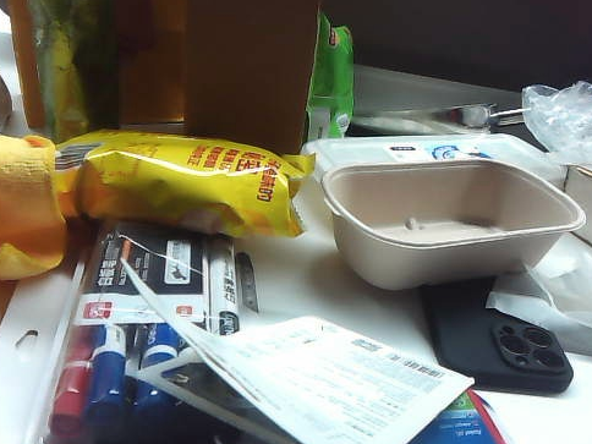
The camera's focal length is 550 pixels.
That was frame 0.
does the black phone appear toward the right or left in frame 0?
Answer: Right.
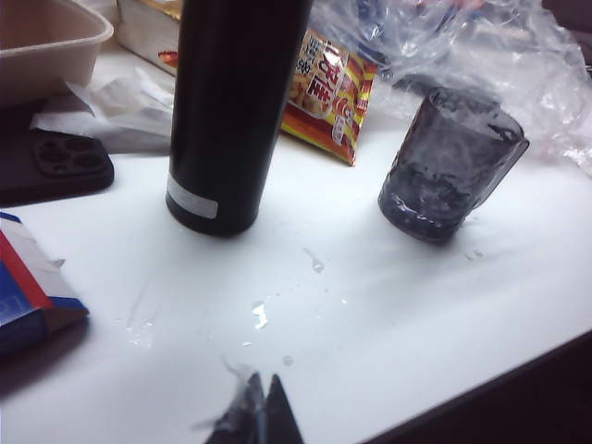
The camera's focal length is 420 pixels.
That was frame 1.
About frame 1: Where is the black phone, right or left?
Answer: Left.
